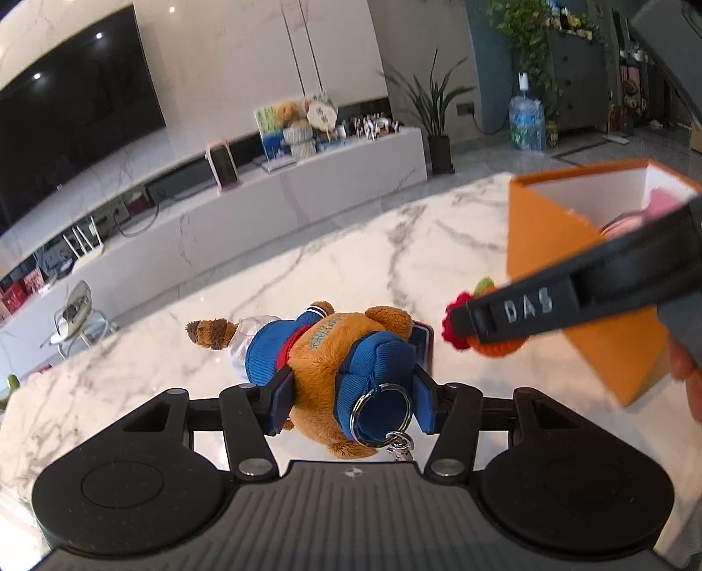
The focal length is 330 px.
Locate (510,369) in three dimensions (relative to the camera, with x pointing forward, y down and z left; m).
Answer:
(0.263, 0.067, -0.138)

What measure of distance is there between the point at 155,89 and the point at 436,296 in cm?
158.4

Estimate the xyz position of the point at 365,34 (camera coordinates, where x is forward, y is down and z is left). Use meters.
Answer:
(1.377, -1.414, -0.057)

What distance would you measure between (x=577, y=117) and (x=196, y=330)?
119.05 inches

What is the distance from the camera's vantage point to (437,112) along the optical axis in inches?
61.76

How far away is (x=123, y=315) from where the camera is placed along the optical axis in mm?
1291

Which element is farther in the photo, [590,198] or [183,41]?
[183,41]

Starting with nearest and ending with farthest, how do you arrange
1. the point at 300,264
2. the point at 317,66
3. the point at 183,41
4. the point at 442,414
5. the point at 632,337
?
the point at 442,414 → the point at 632,337 → the point at 300,264 → the point at 183,41 → the point at 317,66

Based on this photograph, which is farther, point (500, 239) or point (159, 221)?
point (159, 221)

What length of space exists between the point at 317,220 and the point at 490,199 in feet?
3.69

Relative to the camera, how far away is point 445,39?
157.4 cm

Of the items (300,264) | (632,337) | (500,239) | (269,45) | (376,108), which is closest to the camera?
(632,337)

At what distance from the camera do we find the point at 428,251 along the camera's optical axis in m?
0.44

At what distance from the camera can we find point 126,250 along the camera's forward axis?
46.69 inches

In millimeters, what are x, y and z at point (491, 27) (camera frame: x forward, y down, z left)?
(1597, -1895, -975)

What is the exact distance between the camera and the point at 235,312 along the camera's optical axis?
16.42 inches

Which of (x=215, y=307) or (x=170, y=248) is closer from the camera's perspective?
(x=215, y=307)

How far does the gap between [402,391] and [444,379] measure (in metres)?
0.17

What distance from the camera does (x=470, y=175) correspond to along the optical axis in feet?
5.56

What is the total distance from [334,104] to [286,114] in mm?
317

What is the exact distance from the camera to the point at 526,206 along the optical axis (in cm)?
27.7

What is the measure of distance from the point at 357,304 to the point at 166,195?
1482 mm

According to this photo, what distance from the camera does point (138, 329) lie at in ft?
1.44
